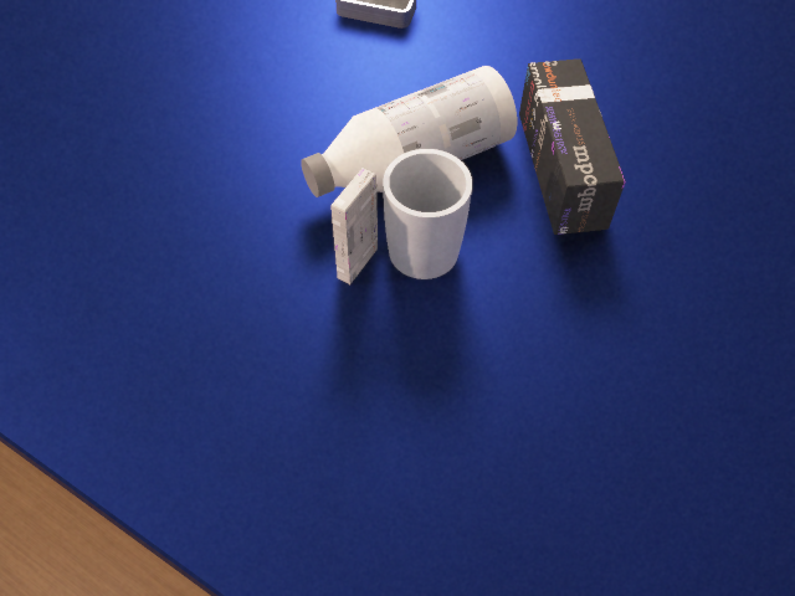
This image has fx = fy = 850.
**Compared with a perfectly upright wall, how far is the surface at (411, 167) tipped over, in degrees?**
roughly 1 deg

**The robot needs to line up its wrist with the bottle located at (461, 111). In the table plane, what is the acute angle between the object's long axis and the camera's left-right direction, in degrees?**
roughly 29 deg

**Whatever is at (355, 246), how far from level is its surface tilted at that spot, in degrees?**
roughly 90 deg

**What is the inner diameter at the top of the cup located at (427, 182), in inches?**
roughly 2.0 in

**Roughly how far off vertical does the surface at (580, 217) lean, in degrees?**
roughly 0 deg

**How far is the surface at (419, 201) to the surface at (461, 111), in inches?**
roughly 3.0 in

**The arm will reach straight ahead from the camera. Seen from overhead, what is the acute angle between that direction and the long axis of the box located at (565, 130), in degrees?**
roughly 8 deg

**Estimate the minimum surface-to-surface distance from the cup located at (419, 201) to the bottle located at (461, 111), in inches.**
roughly 0.8 in

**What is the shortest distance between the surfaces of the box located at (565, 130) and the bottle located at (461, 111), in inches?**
roughly 0.6 in

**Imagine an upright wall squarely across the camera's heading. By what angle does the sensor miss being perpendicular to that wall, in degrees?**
roughly 33 deg

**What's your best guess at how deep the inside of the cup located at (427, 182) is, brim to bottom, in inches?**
roughly 2.8 in

